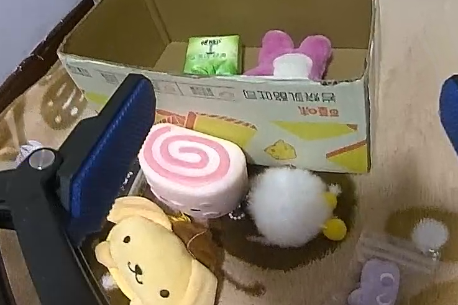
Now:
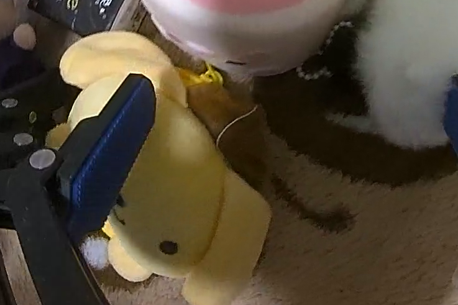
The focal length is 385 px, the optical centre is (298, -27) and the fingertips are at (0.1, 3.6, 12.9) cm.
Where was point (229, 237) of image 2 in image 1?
[195, 290]
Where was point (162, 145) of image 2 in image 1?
[157, 244]
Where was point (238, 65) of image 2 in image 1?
[196, 211]
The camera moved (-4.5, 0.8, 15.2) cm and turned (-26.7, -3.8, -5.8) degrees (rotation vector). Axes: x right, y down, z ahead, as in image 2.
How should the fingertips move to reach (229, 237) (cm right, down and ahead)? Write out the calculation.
Same point in image 1: (195, 290)
Lens distortion: too large to triangulate
Depth by eye ~ 10.3 cm
Right of the camera ~ -2.3 cm
Down from the camera ~ 8.6 cm
From the fingertips = (right, down, depth) - fingertips = (-2.3, 8.6, 10.3) - (0.1, 3.6, 12.9) = (-2.4, 5.0, -2.6) cm
Would the fingertips close on that exact spot? no
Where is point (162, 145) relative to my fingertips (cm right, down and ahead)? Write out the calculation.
Same point in image 1: (157, 244)
Lens distortion: too large to triangulate
Depth by eye ~ 11.2 cm
Right of the camera ~ -4.5 cm
Down from the camera ~ 5.6 cm
From the fingertips = (right, down, depth) - fingertips = (-4.5, 5.6, 11.2) - (0.1, 3.6, 12.9) = (-4.6, 2.0, -1.7) cm
Would the fingertips close on that exact spot? maybe
